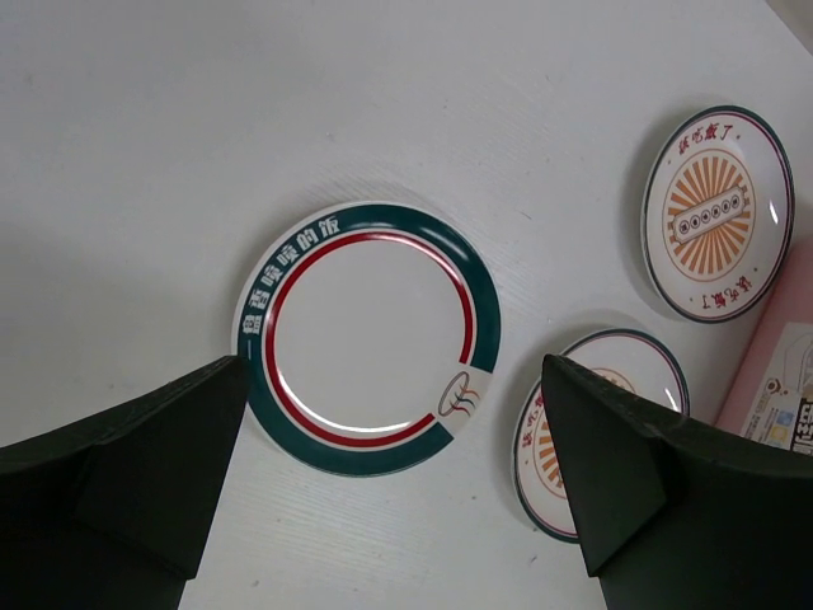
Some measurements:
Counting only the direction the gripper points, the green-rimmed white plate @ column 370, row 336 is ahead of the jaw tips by 11.3cm.
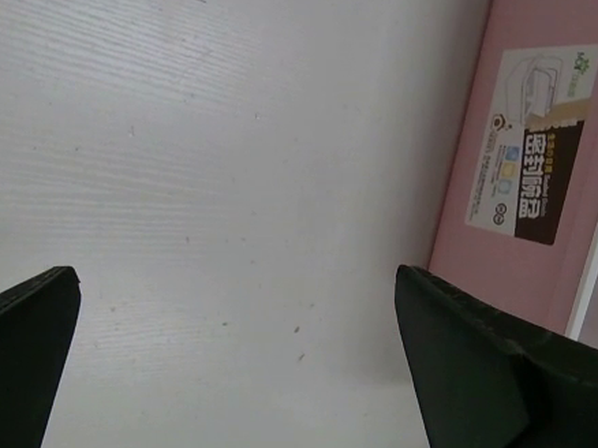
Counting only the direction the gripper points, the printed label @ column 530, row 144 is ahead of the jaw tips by 22.5cm.
